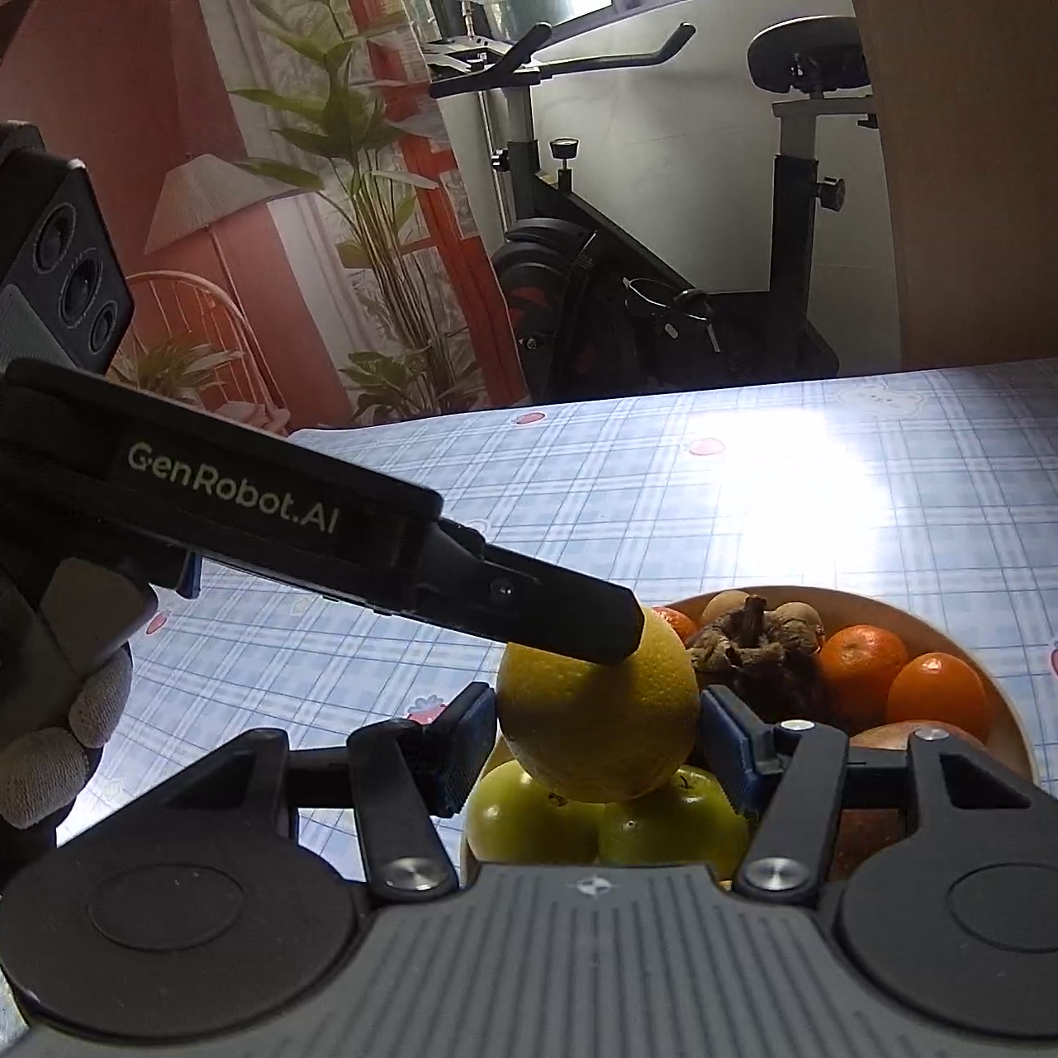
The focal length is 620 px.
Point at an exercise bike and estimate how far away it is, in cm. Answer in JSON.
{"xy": [605, 318], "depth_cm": 117.2}
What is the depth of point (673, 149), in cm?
113.5
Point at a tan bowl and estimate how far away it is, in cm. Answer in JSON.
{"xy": [839, 609], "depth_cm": 23.5}
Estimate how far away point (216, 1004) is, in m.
0.034
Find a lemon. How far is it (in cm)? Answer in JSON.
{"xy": [596, 732], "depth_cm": 12.3}
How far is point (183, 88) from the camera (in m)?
0.614
